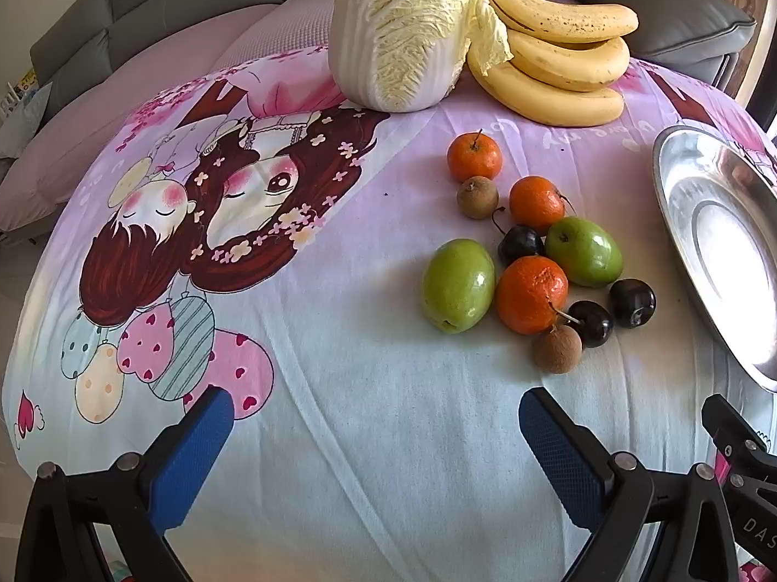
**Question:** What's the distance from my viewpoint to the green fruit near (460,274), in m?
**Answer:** 0.156

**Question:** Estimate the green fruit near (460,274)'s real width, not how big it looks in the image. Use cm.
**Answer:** 3.6

